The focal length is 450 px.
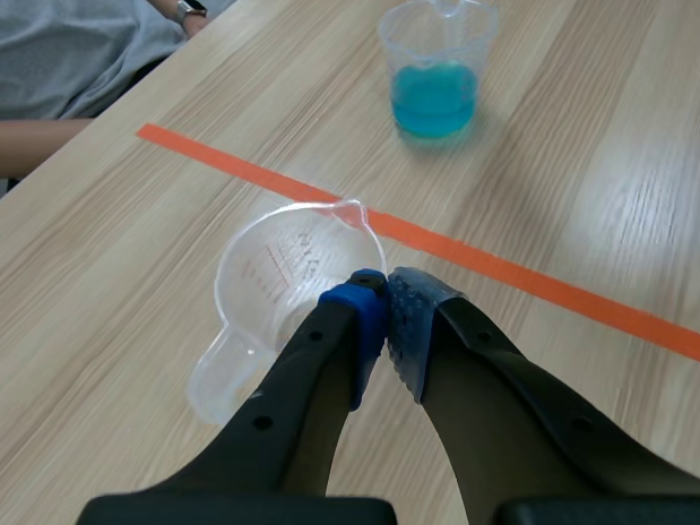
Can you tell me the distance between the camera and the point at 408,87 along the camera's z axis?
1.190 ft

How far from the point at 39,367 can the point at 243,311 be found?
18.6cm

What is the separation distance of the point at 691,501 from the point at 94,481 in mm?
322

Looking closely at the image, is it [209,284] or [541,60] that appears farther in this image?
[541,60]

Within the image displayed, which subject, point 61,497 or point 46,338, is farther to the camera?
point 46,338

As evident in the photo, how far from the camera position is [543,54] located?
0.46 m

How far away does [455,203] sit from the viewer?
0.36 metres

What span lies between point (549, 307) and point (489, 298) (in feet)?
0.13

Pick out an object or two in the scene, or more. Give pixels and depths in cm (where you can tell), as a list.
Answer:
- wristwatch (190, 9): 84.2 cm
- grey shirt (66, 45): 65.5 cm
- empty clear measuring cup (268, 272)
- wooden table (87, 284): 35.9 cm

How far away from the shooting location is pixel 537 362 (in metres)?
0.28

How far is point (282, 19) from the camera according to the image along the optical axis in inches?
21.49

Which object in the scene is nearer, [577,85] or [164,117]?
[577,85]

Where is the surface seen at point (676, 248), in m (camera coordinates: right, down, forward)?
(0.237, -0.010, 0.319)

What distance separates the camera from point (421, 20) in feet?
1.27

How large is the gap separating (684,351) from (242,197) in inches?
13.66

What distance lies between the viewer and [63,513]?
0.27 metres

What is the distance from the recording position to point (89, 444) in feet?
0.94

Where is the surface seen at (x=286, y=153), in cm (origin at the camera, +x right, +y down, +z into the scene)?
(-5.9, -10.2, 41.6)
